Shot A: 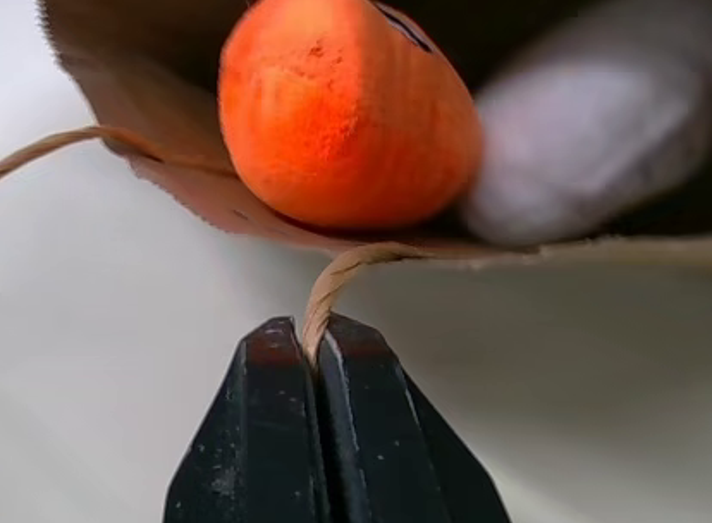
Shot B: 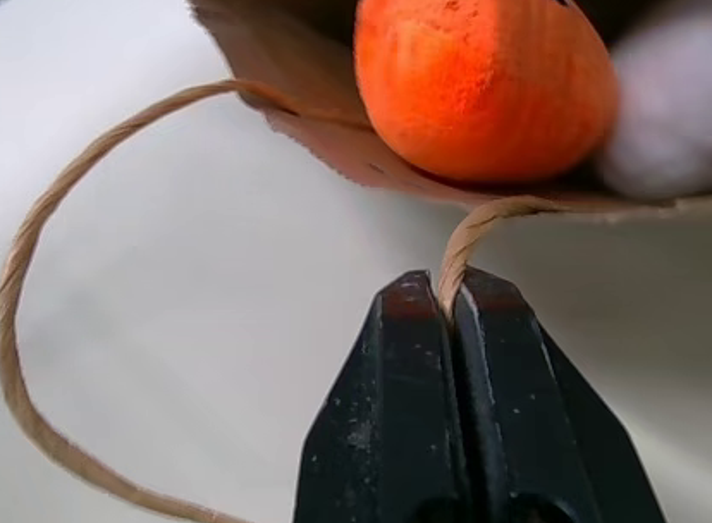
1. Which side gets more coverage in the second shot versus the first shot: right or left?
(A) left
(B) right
(A) left
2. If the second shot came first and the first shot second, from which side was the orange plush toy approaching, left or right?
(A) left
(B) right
(B) right
